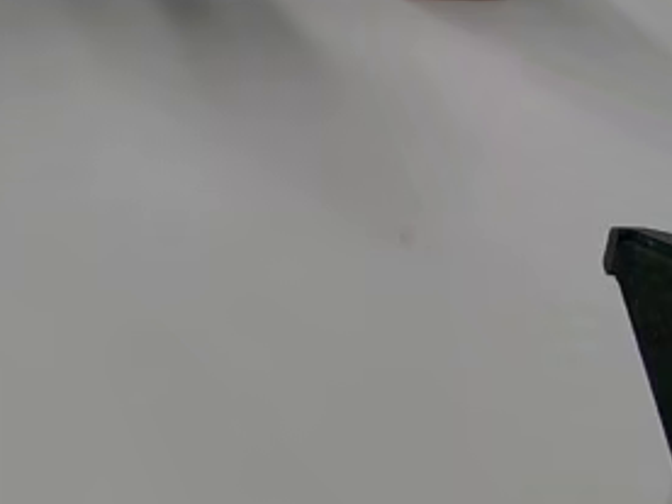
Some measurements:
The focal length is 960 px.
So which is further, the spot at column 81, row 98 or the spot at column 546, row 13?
the spot at column 546, row 13

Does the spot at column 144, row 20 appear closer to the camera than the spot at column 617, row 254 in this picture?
no

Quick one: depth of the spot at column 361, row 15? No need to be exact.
approx. 364mm

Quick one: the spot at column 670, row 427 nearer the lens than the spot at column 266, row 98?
yes

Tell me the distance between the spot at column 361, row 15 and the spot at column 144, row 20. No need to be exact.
approx. 84mm

